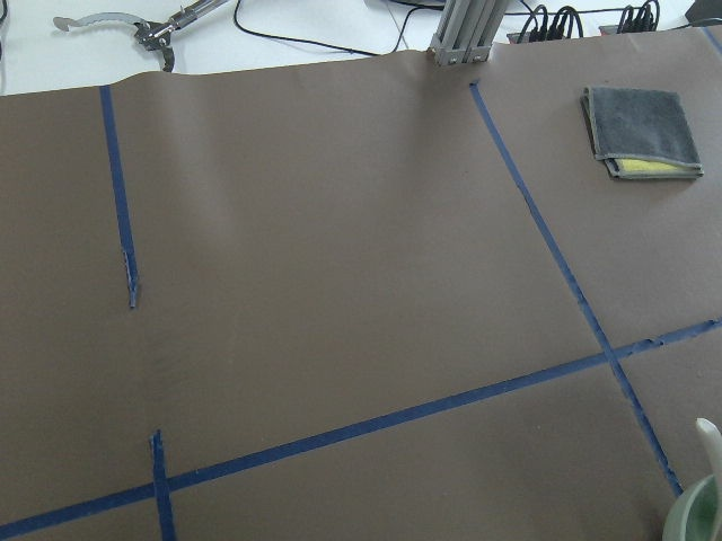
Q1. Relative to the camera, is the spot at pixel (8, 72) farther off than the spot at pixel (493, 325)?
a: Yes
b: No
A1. a

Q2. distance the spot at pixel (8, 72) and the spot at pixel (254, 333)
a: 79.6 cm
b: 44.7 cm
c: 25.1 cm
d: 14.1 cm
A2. b

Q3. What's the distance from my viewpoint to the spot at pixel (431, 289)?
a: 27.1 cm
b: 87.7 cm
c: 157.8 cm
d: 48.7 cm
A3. d

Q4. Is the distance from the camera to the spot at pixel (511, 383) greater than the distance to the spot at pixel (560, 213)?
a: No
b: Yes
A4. a

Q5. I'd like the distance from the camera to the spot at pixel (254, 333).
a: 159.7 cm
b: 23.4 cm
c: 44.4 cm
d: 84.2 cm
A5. c

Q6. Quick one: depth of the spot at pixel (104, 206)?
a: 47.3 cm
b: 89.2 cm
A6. a

